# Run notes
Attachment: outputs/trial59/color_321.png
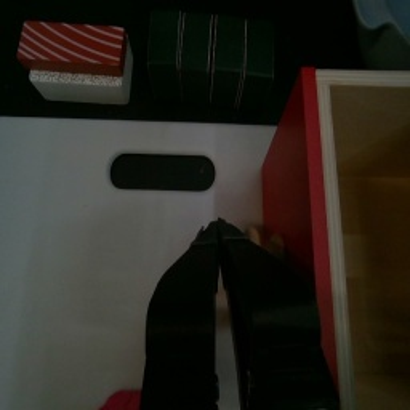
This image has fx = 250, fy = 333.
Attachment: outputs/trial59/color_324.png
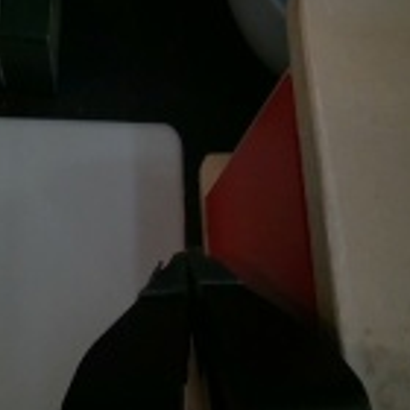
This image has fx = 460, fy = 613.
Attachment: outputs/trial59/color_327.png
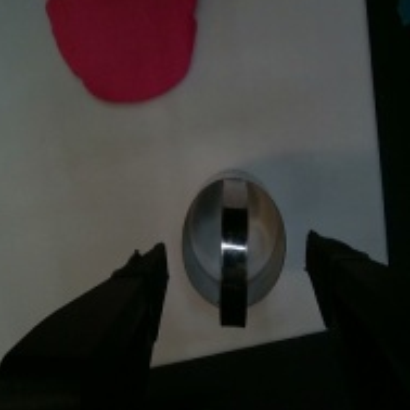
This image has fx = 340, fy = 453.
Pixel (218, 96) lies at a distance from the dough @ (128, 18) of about 0.061 m.
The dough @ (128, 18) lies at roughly 0.198 m from the camera.
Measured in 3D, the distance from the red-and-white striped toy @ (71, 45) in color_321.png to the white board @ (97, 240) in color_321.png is 0.107 m.
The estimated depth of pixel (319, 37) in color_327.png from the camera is 0.194 m.
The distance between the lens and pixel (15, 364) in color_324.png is 0.175 m.
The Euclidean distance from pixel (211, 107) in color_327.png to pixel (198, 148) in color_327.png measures 0.020 m.
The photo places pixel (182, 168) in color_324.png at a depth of 0.208 m.
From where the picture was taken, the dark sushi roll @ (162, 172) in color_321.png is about 0.192 m away.
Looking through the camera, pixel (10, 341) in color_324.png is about 0.176 m away.
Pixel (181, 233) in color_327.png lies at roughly 0.214 m from the camera.
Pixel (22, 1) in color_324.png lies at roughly 0.169 m from the camera.
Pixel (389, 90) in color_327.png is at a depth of 0.195 m.
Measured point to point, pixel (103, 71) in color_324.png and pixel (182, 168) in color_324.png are 0.049 m apart.
